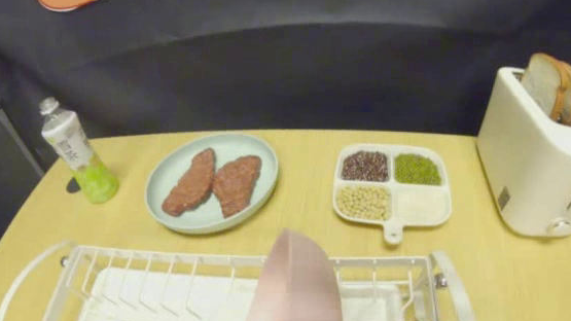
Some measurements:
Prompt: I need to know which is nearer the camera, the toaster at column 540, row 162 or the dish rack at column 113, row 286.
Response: the toaster

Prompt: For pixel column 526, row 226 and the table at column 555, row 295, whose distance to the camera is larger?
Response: pixel column 526, row 226

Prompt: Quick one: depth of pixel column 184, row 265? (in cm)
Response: 37.7 cm

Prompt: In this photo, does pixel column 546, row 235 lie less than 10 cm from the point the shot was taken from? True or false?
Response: false

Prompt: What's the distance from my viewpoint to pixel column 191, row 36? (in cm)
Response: 56.9 cm

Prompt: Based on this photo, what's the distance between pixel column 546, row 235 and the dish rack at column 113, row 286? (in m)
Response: 0.568 m

